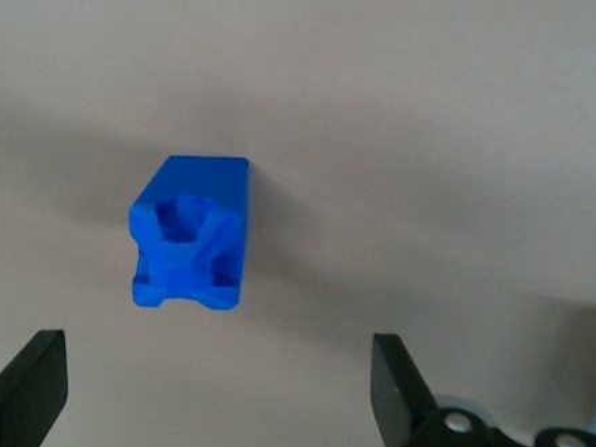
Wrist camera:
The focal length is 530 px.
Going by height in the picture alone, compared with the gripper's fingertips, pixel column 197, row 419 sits lower.
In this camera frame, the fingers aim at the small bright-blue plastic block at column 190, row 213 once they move up.
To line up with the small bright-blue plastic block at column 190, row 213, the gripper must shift left.
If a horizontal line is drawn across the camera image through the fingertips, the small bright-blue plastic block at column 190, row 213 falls above it.
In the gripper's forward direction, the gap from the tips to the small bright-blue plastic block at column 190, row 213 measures 66 millimeters.
